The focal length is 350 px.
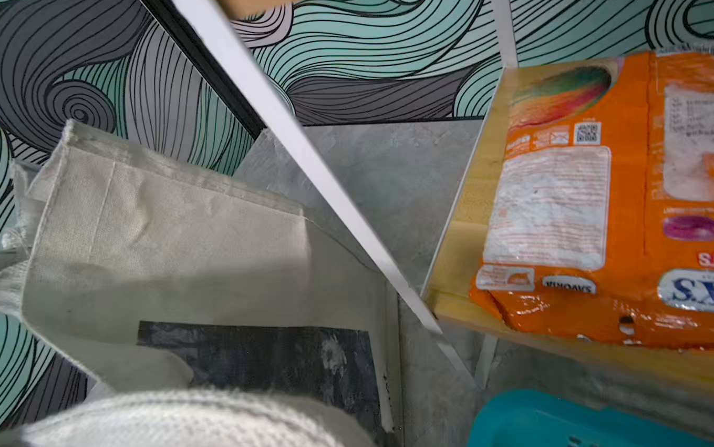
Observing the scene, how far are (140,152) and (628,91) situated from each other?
0.264m

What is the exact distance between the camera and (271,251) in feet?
0.821

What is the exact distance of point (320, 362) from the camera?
0.255 meters

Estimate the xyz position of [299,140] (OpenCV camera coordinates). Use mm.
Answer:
(-17, -24, 112)

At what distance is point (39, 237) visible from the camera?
184 millimetres

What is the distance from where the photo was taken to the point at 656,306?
0.143 m

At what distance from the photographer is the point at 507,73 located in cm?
28.1

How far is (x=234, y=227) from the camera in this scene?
0.781 feet

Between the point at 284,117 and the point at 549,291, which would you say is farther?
the point at 549,291

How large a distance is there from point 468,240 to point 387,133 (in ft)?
1.285

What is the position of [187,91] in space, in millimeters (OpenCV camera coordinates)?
(-322, -233, 695)

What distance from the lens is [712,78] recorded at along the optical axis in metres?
0.166

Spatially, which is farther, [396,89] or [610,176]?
[396,89]

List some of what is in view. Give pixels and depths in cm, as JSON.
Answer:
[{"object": "orange candy packet", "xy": [661, 199], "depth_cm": 15.5}]

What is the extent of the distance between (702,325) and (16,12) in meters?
0.758

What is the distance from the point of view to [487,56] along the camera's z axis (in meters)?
0.468

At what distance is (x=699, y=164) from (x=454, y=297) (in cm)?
12.0

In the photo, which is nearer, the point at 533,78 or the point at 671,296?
the point at 671,296
